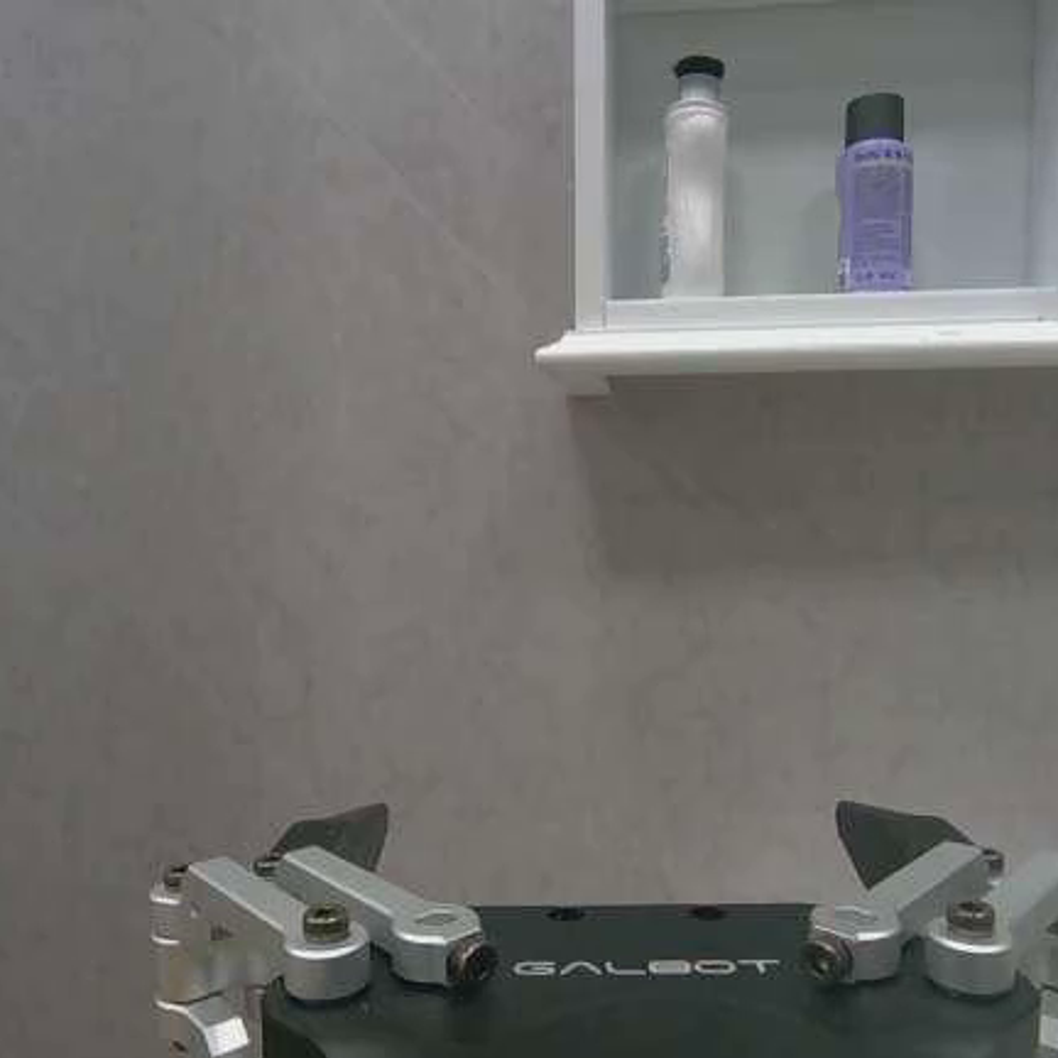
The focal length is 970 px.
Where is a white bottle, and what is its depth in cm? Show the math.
Location: (696, 180)
Endpoints: (694, 295), (697, 58)
Apparent span = √((697 − 694)² + (295 − 58)²) = 237 px
Real span ≈ 14.2 cm
Depth = focal length × real span / apparent span = 970 × 14.2 / 237 = 58.1 cm
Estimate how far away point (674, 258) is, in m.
0.573
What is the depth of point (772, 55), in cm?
62.3
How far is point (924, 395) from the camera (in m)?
0.627
